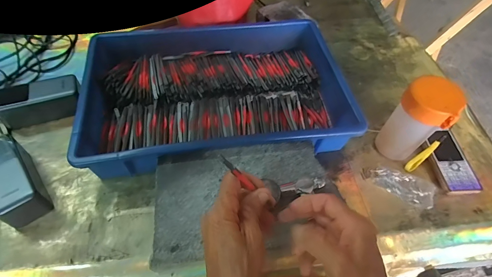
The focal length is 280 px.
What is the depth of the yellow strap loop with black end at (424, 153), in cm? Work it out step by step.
Edge pixels: (405, 170), (447, 135)
Actual size parallel to the image plane ≈ 8.1 cm
Size in pixels = √((447 − 405)² + (170 − 135)²) = 55 px
Depth = focal length × actual size ÷ size in pixels = 280 × 8.1 ÷ 55 = 41.2 cm
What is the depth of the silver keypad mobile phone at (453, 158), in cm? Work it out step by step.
Edge pixels: (435, 131), (471, 193)
Actual size parallel to the image plane ≈ 11.7 cm
Size in pixels = √((471 − 435)² + (193 − 131)²) = 72 px
Depth = focal length × actual size ÷ size in pixels = 280 × 11.7 ÷ 72 = 45.5 cm
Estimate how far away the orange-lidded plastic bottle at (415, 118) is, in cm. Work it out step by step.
Edge pixels: (445, 78), (393, 160)
Actual size parallel to the image plane ≈ 14.5 cm
Size in pixels = √((445 − 393)² + (160 − 78)²) = 97 px
Depth = focal length × actual size ÷ size in pixels = 280 × 14.5 ÷ 97 = 41.9 cm
